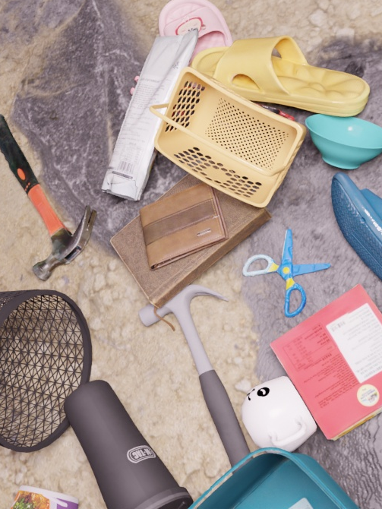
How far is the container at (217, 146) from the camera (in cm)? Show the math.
Opposite edges: (151, 106), (286, 175)
Actual size across the line of sight ≈ 20.1 cm
Apparent size = sqrt((286 - 151)^2 + (175 - 106)^2) = 152 px
Focal length ≈ 700 px
Depth = focal length * actual size / apparent size = 700 * 20.1 / 152 = 92.6 cm
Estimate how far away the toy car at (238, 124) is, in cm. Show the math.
Opposite edges: (154, 106), (284, 168)
Actual size across the line of sight ≈ 21.5 cm
Apparent size = sqrt((284 - 154)^2 + (168 - 106)^2) = 144 px
Depth = focal length * actual size / apparent size = 700 * 21.5 / 144 = 104.5 cm
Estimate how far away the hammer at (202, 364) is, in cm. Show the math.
Opposite edges: (151, 304), (246, 455)
Actual size across the line of sight ≈ 24.3 cm
Apparent size = sqrt((246 - 151)^2 + (455 - 304)^2) = 178 px
Depth = focal length * actual size / apparent size = 700 * 24.3 / 178 = 95.6 cm
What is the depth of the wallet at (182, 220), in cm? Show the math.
Opposite edges: (143, 240), (220, 208)
Actual size across the line of sight ≈ 11.7 cm
Apparent size = sqrt((220 - 143)^2 + (240 - 208)^2) = 83 px
Depth = focal length * actual size / apparent size = 700 * 11.7 / 83 = 98.7 cm
